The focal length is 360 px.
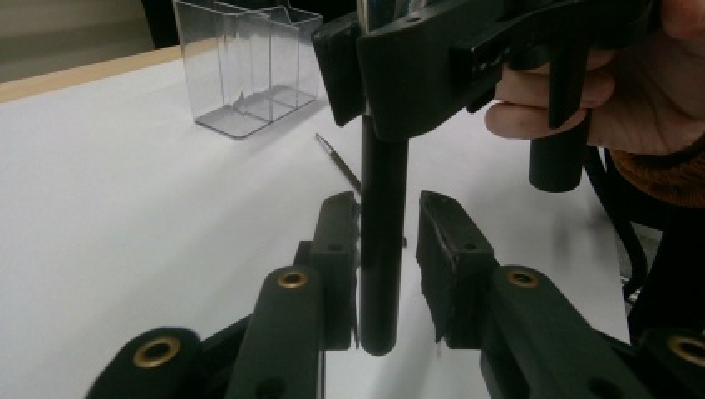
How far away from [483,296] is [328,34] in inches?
2.62

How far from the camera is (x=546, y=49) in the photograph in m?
0.09

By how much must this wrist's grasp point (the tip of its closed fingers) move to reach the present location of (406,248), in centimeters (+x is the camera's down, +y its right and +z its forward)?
(2.3, 2.4, 11.7)

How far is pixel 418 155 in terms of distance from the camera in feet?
1.08

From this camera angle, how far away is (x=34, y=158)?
0.842 feet

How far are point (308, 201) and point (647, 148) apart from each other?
0.20m

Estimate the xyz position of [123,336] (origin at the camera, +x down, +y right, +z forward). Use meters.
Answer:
(0.062, -0.104, 0.162)

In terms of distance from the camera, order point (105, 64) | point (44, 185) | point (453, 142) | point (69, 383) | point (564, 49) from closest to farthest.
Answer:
point (564, 49) → point (69, 383) → point (44, 185) → point (453, 142) → point (105, 64)

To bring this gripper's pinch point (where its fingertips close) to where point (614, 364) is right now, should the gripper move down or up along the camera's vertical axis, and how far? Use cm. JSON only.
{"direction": "down", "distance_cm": 1.6}

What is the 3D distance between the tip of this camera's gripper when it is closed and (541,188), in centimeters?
10.9

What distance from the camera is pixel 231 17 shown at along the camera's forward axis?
0.844ft

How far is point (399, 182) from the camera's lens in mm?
97

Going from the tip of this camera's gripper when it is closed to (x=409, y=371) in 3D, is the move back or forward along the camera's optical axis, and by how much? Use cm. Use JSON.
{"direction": "forward", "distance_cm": 5.3}

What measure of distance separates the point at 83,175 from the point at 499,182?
319mm

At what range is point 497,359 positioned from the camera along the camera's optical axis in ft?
0.23

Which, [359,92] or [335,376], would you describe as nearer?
[359,92]

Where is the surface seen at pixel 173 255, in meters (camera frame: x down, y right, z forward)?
(0.031, -0.101, 0.203)

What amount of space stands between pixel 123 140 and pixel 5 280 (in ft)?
0.47

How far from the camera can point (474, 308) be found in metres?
0.08

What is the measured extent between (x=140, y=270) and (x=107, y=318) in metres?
0.03

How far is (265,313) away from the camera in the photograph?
0.06 m

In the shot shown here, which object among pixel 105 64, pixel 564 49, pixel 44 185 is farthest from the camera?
pixel 105 64

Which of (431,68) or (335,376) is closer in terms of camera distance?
(431,68)

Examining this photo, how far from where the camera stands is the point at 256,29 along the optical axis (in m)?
0.28

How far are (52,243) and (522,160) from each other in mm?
368

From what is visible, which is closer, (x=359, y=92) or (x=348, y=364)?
(x=359, y=92)

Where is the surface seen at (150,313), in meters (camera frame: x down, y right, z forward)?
(0.055, -0.098, 0.173)
